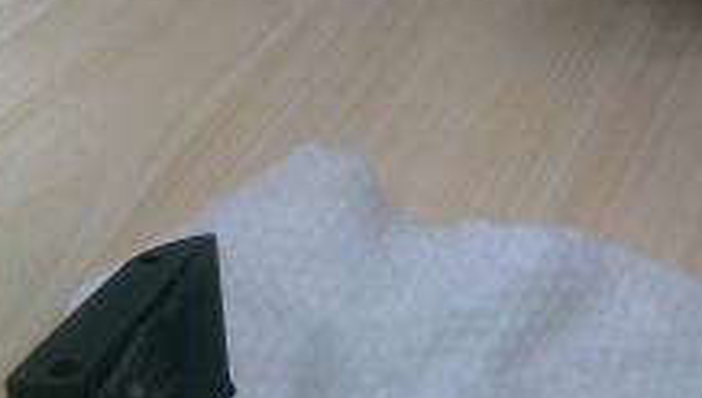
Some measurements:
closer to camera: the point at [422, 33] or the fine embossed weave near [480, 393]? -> the fine embossed weave near [480, 393]
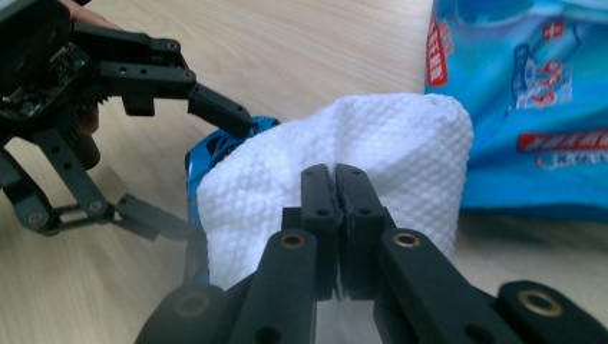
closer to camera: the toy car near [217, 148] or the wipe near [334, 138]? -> the wipe
